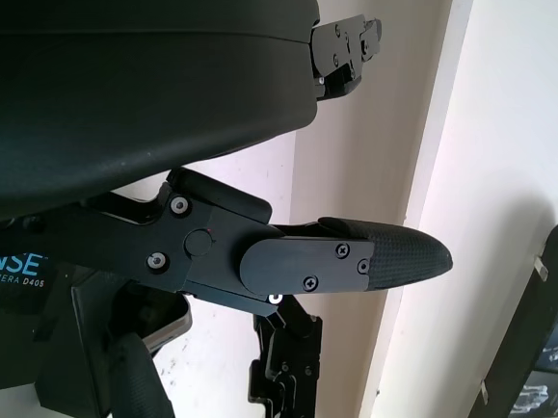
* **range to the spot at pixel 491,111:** 62.3 cm.
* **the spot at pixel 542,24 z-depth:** 55.6 cm.
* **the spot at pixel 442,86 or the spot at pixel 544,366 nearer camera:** The spot at pixel 442,86.
